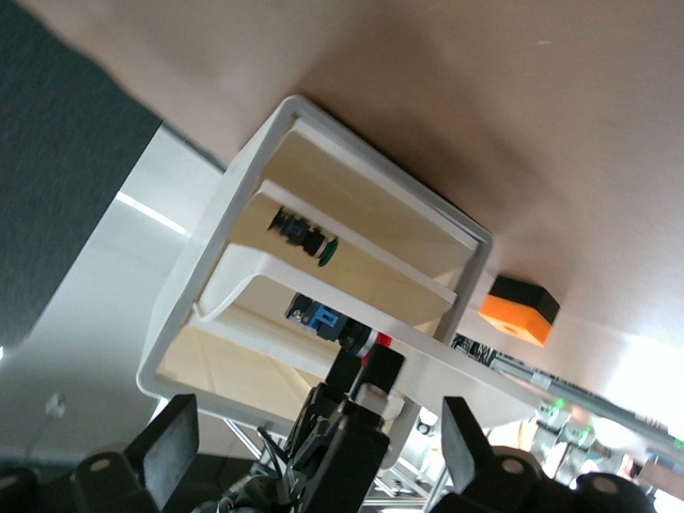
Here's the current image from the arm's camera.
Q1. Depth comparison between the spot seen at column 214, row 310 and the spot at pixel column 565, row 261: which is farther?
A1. The farther one is the spot at pixel column 565, row 261.

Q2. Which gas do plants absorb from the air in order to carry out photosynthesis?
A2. Plants absorb carbon dioxide for photosynthesis.

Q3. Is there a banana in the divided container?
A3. No, there is no banana in the container.

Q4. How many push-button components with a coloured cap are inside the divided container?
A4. There are two such components inside the container.

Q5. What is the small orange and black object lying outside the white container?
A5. It is a small block with an orange part and a black part.

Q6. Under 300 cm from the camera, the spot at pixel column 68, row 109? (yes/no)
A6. yes

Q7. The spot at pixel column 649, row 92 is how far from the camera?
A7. About 20.2 cm from the camera.

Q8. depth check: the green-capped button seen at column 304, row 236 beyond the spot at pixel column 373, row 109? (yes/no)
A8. yes

